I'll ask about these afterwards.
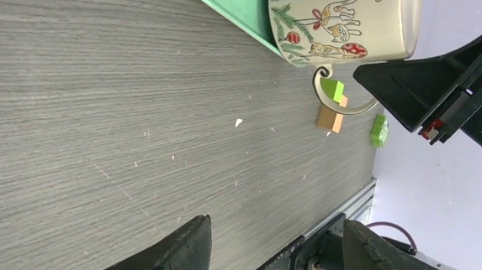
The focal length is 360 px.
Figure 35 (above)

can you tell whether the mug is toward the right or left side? Right
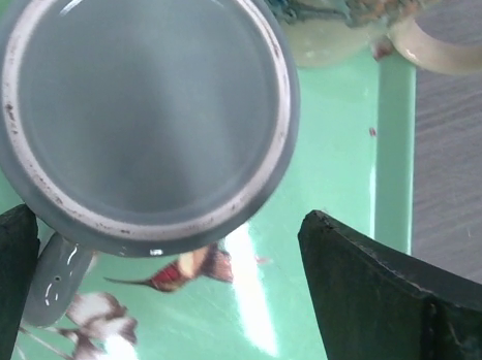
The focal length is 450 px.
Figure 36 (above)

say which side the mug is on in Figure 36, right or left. Left
